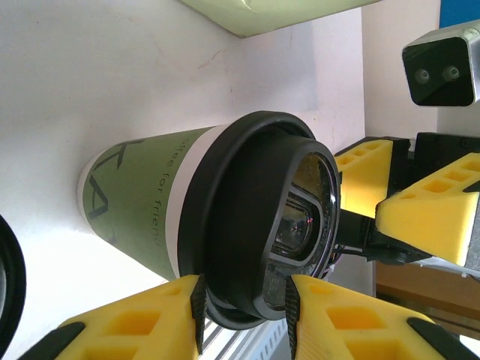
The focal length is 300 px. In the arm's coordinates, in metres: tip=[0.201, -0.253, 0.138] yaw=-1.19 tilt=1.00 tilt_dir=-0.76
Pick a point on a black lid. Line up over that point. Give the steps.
Black lid: pixel (12, 265)
Where the gripper would land: (243, 288)
Offset right in the picture ~ -0.042 m
Offset up in the picture ~ 0.007 m
Picture right, in the arm's axes = (cos(yaw), sin(yaw)) = (cos(-1.19), sin(-1.19)) = (0.372, -0.928)
Picture up, in the arm's axes = (-sin(yaw), cos(yaw)) = (0.928, 0.372)
Move = offset right * picture right + offset up * picture up = -0.042 * (0.372, -0.928) + 0.007 * (0.928, 0.372) = (-0.009, 0.042) m
New position = tip + move = (0.201, -0.253) + (-0.009, 0.042) = (0.192, -0.211) m
Length of the move = sqrt((-0.009)**2 + 0.042**2) = 0.043 m
Lined up before moving (within 0.02 m)? 0.043 >= 0.02, so no
